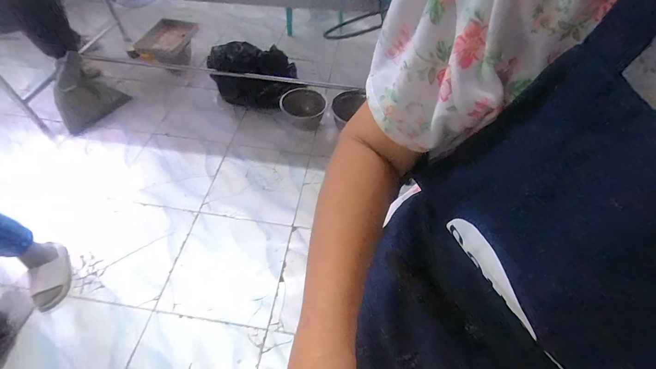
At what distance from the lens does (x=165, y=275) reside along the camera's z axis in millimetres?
1183

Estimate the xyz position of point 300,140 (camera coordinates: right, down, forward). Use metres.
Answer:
(-0.138, -0.218, 1.569)

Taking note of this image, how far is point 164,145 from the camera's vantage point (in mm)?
1548

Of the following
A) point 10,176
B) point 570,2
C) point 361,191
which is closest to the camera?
point 570,2

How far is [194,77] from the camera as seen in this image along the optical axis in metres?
1.725

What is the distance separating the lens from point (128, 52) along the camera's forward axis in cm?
202.3

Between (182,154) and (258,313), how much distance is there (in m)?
0.895

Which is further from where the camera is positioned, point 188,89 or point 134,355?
point 188,89

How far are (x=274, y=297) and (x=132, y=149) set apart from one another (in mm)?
1011

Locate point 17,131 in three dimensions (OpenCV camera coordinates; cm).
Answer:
(-160.6, -27.6, 164.1)

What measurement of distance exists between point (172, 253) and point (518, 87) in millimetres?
1349

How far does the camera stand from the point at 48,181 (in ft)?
5.129

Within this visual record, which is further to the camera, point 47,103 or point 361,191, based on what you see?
point 47,103

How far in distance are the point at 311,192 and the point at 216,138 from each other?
2.005 ft

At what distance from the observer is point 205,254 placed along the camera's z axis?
1.224 metres

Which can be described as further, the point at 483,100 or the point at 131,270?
the point at 131,270

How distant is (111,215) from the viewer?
4.377 feet

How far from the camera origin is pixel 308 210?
1.390 m

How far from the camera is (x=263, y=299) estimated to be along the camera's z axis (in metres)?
1.136

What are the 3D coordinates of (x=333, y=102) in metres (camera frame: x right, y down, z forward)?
(0.027, -0.409, 1.591)

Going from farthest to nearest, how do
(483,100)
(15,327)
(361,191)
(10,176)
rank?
(10,176)
(15,327)
(361,191)
(483,100)

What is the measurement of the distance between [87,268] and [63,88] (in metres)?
0.950

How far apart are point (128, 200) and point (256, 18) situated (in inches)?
62.58
